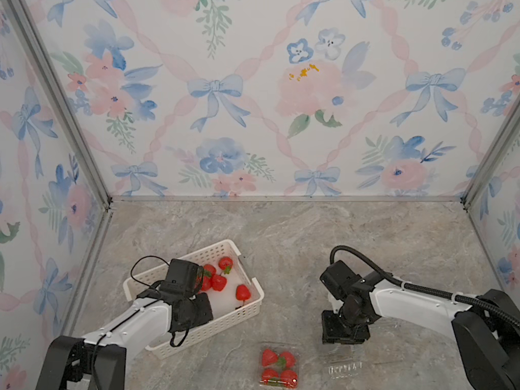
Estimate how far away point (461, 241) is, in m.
1.133
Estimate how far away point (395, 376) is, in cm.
88.3
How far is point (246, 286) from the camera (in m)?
0.993
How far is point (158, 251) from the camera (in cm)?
110.4
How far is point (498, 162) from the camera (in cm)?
111.9
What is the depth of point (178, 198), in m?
1.256
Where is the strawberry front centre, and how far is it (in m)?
(289, 378), 0.838 m
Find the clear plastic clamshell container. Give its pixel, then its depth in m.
(280, 368), 0.871 m
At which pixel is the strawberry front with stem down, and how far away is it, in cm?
(270, 376), 84.3 cm
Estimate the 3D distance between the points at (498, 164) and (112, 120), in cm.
111.6
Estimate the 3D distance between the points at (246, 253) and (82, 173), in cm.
55.1
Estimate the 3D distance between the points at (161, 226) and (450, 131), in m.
0.889
